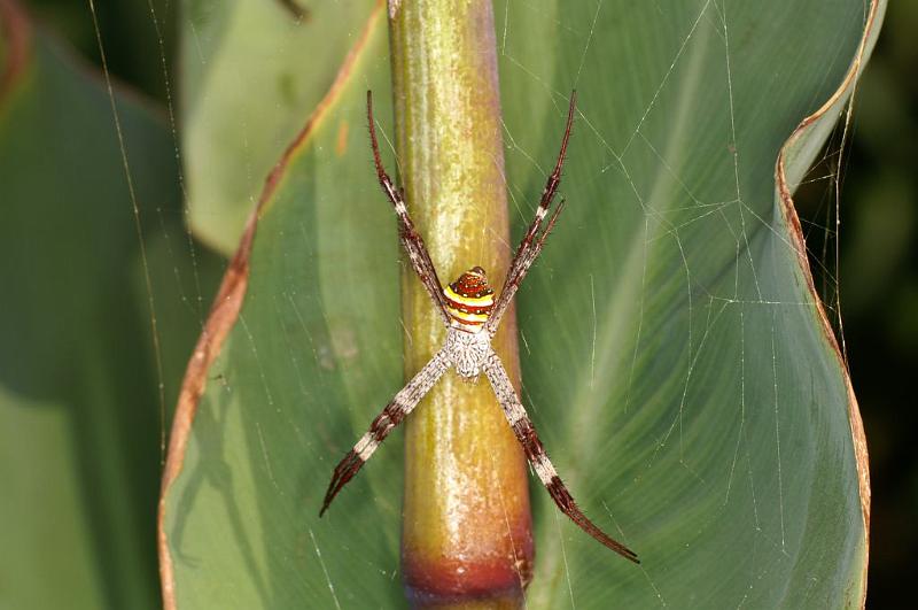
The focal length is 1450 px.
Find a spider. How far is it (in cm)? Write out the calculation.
Position in the image: (471, 339)
Opposite edges: (367, 91), (574, 522)
Span in the image = √((574 - 367)² + (522 - 91)²) = 478 px
Real span ≈ 4.2 cm
Depth = focal length · real span / span in the image = 1450 · 4.2 / 478 = 12.7 cm
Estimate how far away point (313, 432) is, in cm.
13.9
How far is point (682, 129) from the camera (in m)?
0.128
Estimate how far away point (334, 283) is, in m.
0.136
